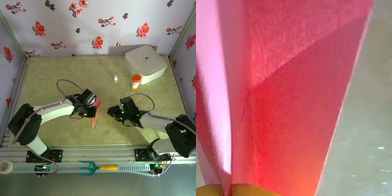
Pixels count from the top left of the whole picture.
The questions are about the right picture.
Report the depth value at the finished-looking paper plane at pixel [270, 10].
The camera is 13.4 centimetres from the finished-looking paper plane at pixel [270, 10].
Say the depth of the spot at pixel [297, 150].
Depth: 15.4 centimetres.
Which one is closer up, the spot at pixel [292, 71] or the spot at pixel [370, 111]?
I'd say the spot at pixel [292, 71].
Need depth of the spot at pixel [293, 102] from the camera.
Roughly 14.8 centimetres from the viewpoint.
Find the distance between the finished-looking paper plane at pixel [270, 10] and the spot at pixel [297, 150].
Approximately 5.8 centimetres.
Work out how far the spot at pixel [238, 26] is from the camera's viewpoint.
Close to 12.5 centimetres.
